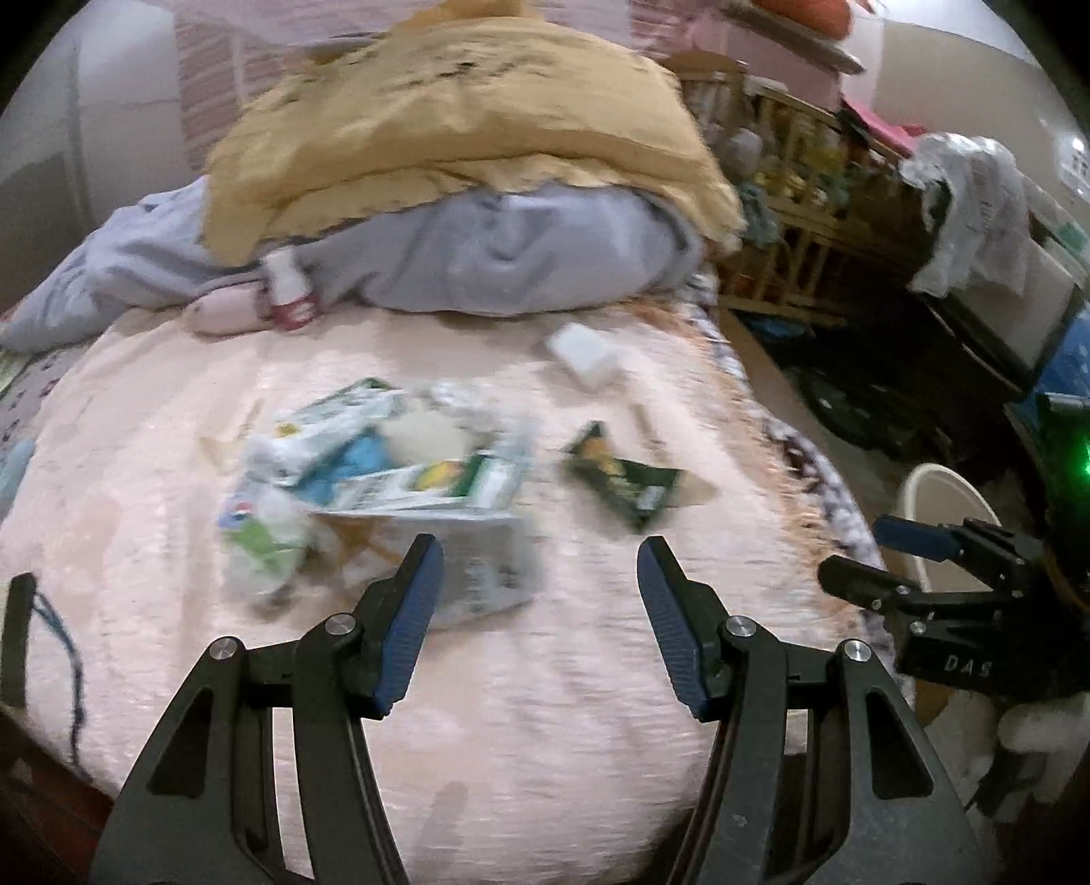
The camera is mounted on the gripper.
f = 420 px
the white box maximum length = 67 mm
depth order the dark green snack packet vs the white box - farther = The white box
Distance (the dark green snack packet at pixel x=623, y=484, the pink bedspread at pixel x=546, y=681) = 133 mm
